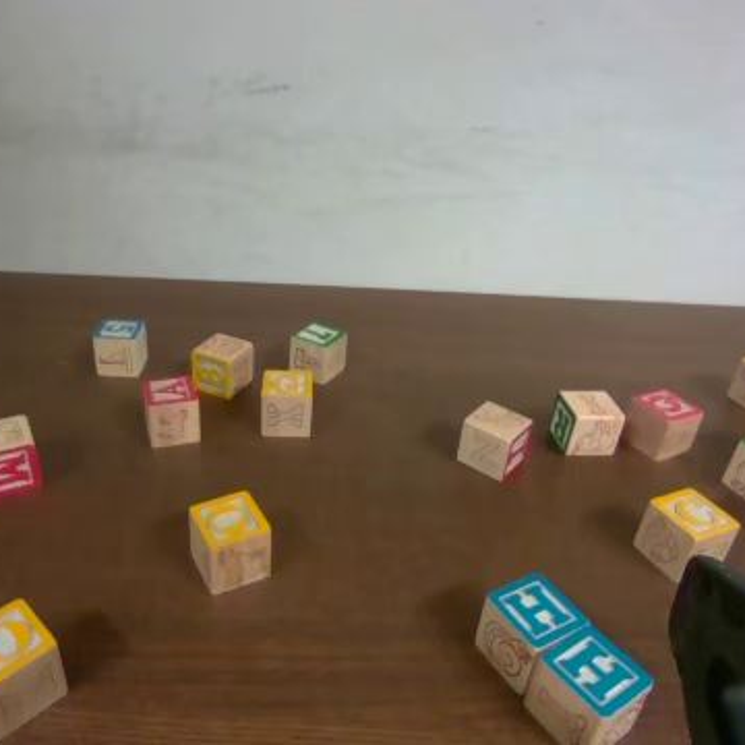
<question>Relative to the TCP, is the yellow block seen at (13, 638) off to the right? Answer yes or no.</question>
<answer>no</answer>
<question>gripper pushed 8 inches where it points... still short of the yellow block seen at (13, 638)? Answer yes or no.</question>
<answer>no</answer>
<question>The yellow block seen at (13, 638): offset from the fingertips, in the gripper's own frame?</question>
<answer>4.2 inches to the left, then 5.0 inches down, then 4.4 inches forward</answer>
